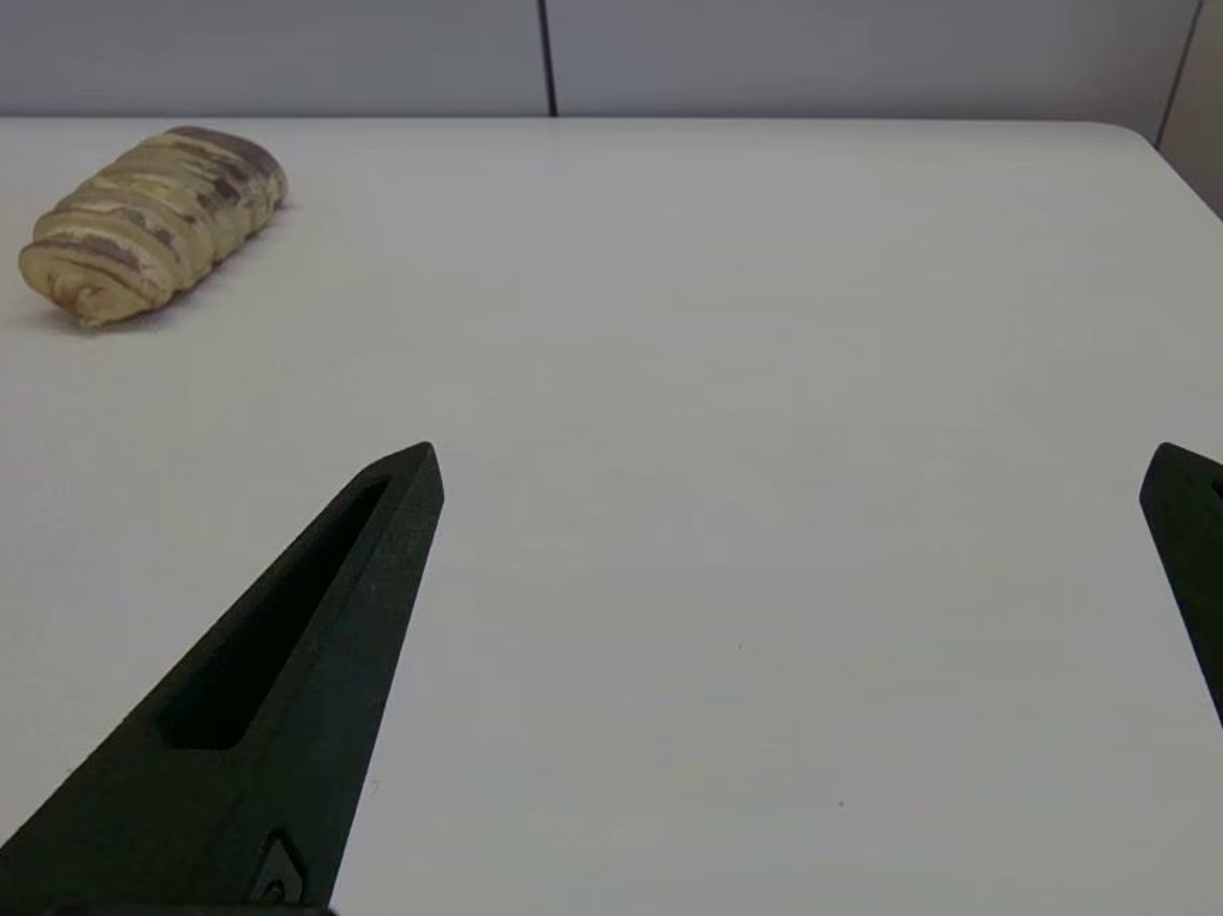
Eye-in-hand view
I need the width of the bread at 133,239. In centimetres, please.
6.4 centimetres.
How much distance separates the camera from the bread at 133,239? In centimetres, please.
40.4 centimetres.
